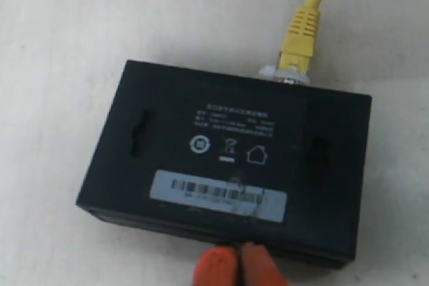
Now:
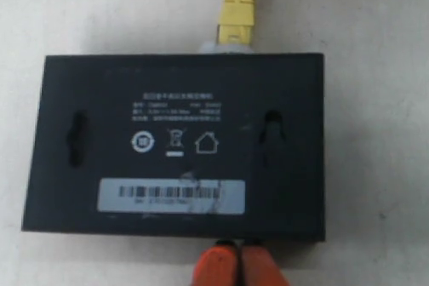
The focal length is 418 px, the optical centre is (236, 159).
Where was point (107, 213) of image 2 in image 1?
moved
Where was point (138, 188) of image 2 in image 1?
moved
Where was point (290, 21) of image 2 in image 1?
hidden
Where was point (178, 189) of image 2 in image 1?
moved
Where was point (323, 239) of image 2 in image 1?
moved
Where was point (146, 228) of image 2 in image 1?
moved
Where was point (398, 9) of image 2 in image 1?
hidden
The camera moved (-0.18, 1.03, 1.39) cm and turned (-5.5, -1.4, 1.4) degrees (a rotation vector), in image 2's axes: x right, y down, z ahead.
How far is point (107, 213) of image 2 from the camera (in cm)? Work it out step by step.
Same point in image 1: it moved, so can't triangulate
Estimated depth ≈ 10.5 cm
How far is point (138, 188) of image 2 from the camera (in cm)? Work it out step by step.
Same point in image 1: it moved, so can't triangulate
Estimated depth ≈ 10.6 cm
